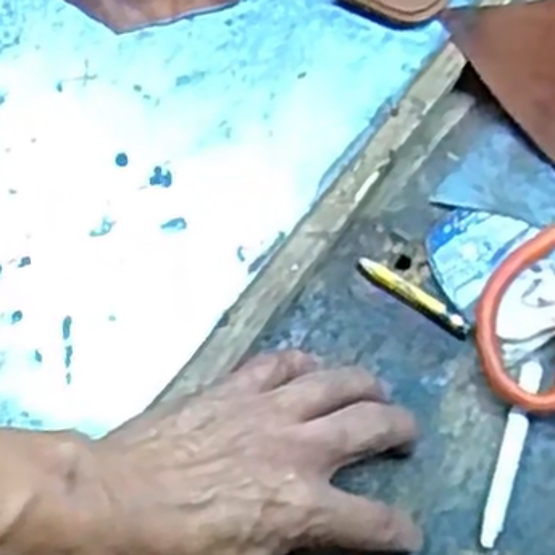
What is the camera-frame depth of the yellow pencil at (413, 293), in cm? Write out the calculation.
Opposite edges: (357, 260), (469, 331)
True size across the line of sight ≈ 6.3 cm
Size in pixels = √((469 − 357)² + (331 − 260)²) = 133 px
Focal length ≈ 1040 px
Depth = focal length × true size / size in pixels = 1040 × 6.3 / 133 = 49.3 cm
